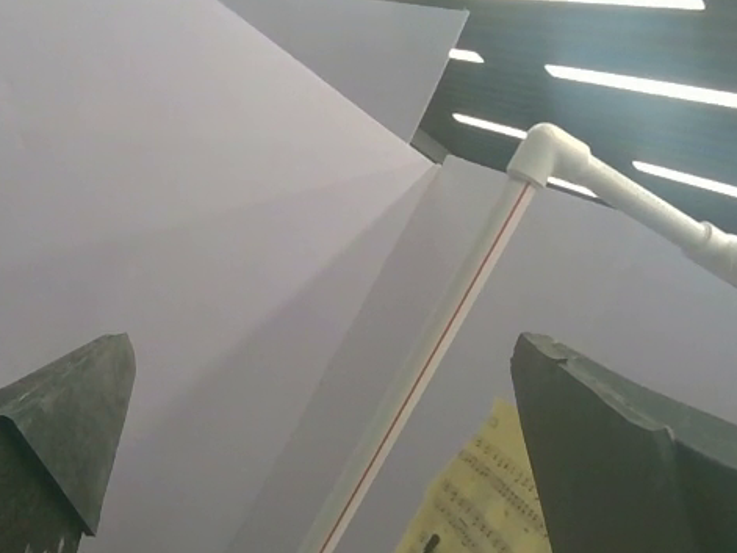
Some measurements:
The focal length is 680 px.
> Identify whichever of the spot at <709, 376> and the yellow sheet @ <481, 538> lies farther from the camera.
the spot at <709, 376>
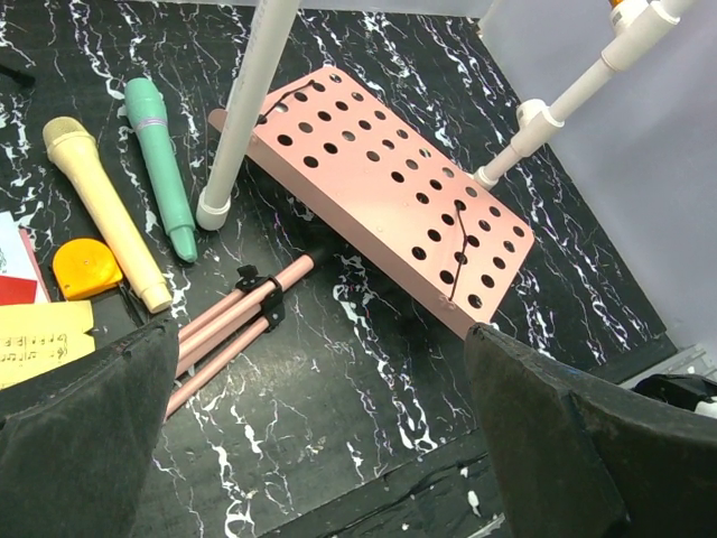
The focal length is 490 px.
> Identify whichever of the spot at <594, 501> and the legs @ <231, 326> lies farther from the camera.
the legs @ <231, 326>
